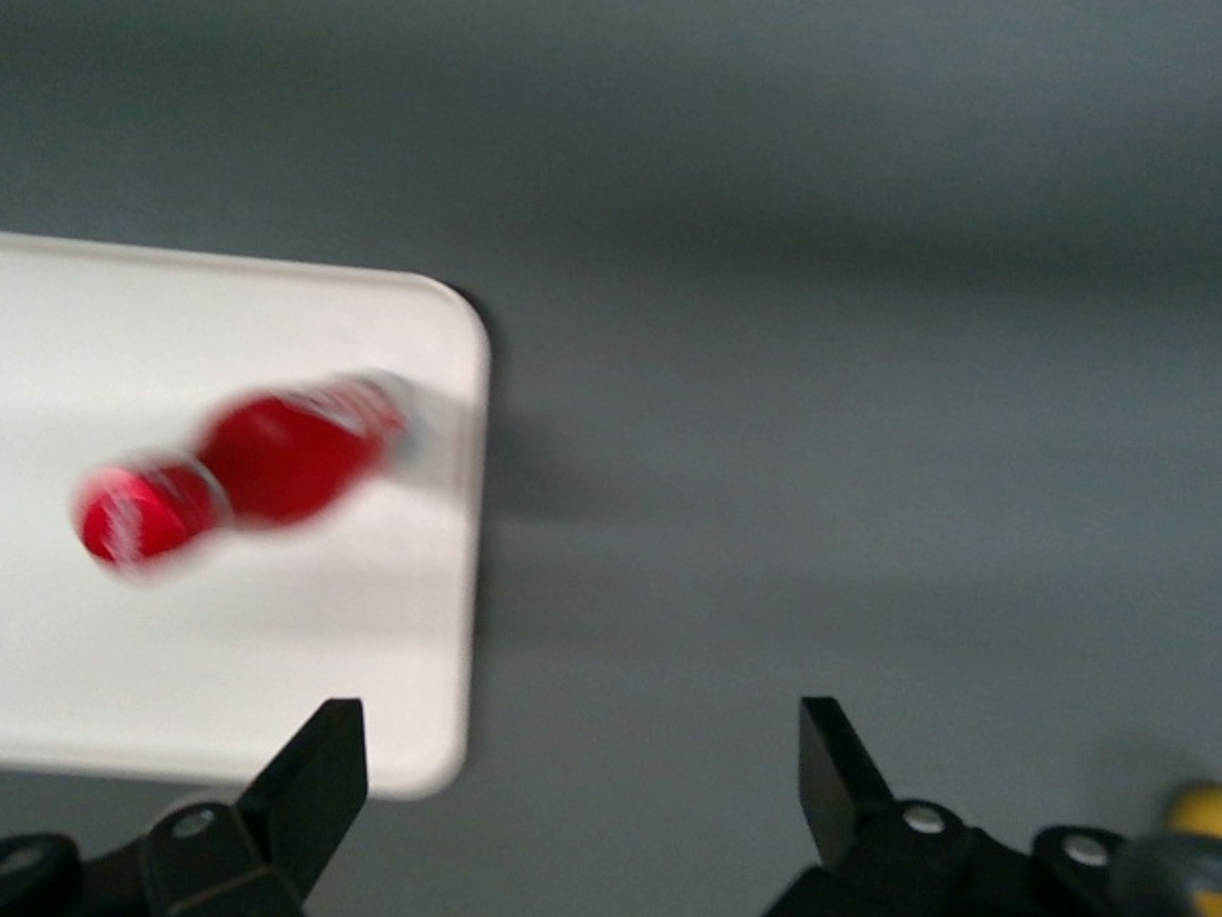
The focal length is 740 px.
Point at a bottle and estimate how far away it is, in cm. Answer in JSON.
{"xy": [270, 469], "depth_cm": 24.2}
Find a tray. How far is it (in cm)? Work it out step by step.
Position in the image: (231, 669)
Edge pixels: (216, 781), (248, 261)
Apparent span = sqrt((248 - 216)^2 + (781 - 261)^2) = 521 px
Actual span: about 27.3 cm
Distance from the camera = focal length * actual span / apparent span = 740 * 27.3 / 521 = 38.8 cm
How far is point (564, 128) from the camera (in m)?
0.349
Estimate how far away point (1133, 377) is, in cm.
37.8
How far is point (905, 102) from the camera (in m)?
0.353
